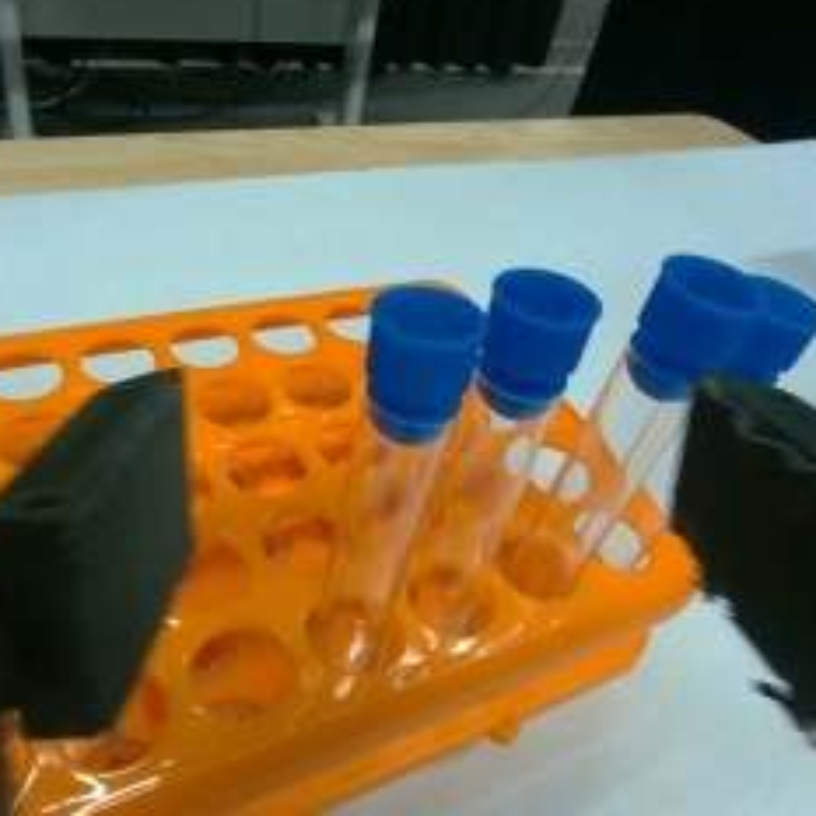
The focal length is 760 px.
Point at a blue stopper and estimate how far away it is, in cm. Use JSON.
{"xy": [429, 323], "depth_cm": 10.6}
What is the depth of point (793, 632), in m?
0.07
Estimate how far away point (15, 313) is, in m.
0.27
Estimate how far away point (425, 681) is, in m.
0.14
